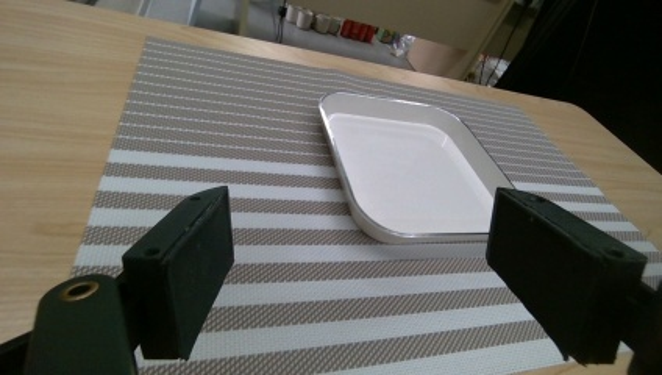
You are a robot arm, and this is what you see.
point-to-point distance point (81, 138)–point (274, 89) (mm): 152
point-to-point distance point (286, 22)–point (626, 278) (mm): 2138
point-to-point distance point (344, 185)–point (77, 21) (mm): 267
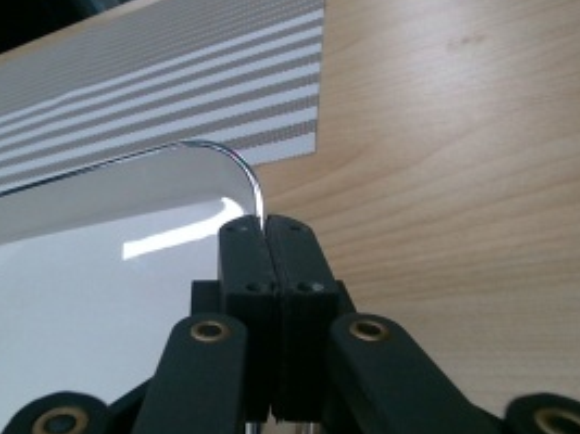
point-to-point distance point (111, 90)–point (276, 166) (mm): 205
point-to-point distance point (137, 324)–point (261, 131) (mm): 132
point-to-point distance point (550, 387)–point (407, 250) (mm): 59
